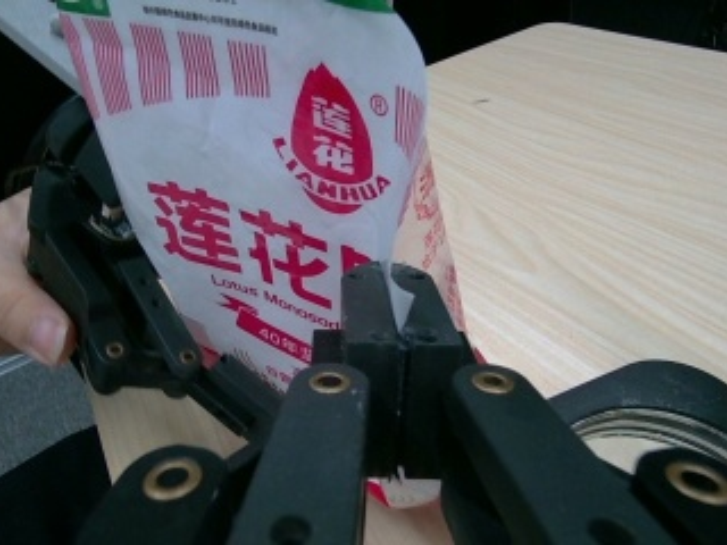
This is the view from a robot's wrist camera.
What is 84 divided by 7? 12
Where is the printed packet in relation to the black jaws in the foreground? Its edge is held between the jaws.
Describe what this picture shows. Black gripper jaws pinch the edge of a white packet with red Chinese lettering above a light wooden table, while a person's hand is visible at the left.
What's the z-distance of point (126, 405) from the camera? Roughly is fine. The depth is 245 millimeters.
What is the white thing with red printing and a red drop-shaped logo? A bag of Lianhua monosodium glutamate
